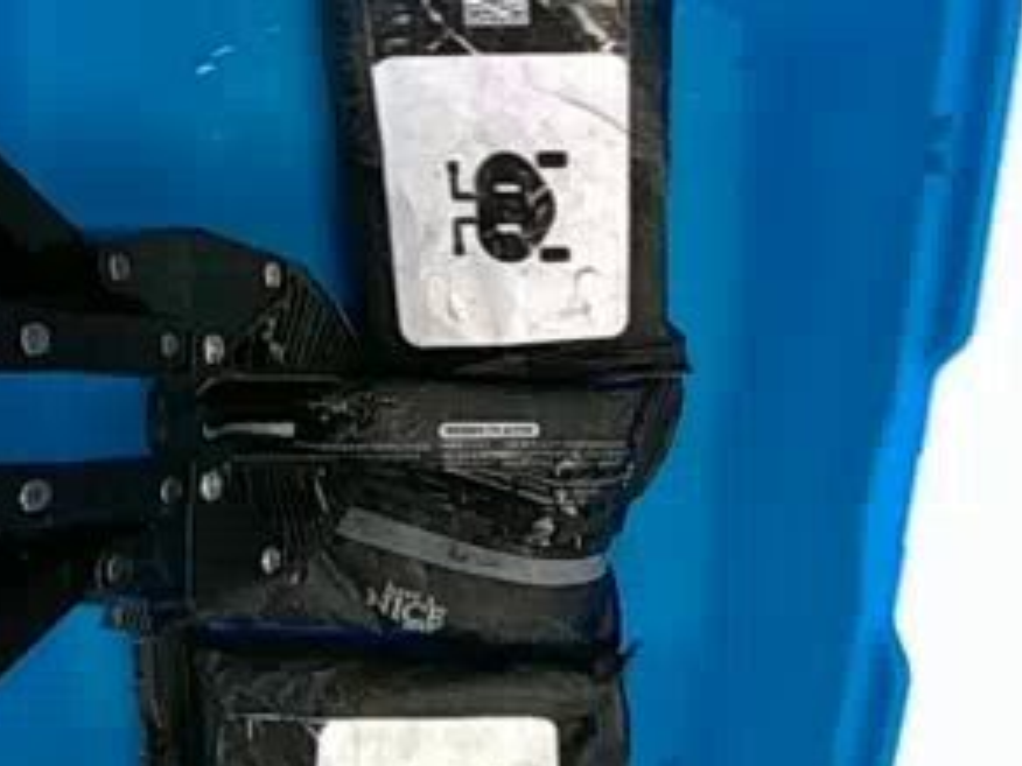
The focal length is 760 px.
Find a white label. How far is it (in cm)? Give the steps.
Pixel: (502, 124)
Endpoints: (502, 57), (502, 344)
Size in pixels = 344 − 57 = 287 px
Physical size ≈ 6.8 cm
Depth = focal length × physical size ÷ size in pixels = 760 × 6.8 ÷ 287 = 18.0 cm
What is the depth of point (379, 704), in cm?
19.5
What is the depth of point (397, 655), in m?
0.197
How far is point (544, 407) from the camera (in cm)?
18.3
